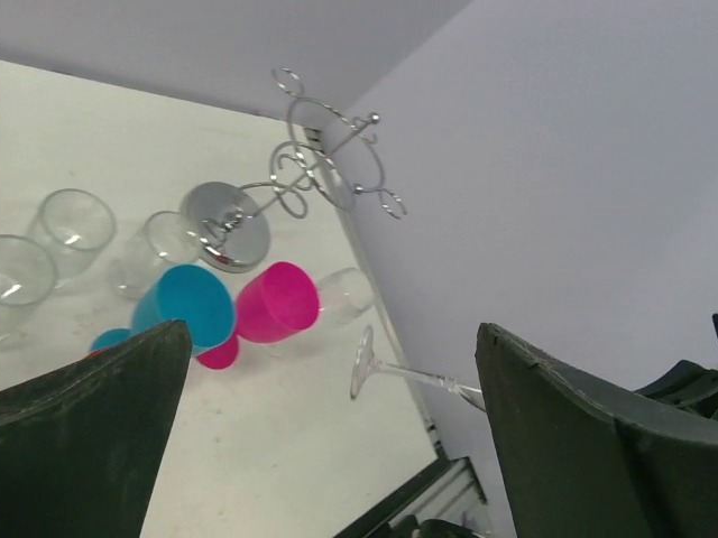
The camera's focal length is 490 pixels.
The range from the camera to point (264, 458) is 24.4 inches.
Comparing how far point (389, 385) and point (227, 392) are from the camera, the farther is point (389, 385).
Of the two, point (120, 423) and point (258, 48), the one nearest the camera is point (120, 423).
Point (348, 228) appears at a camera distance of 38.5 inches.
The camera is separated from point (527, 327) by 33.9 inches.
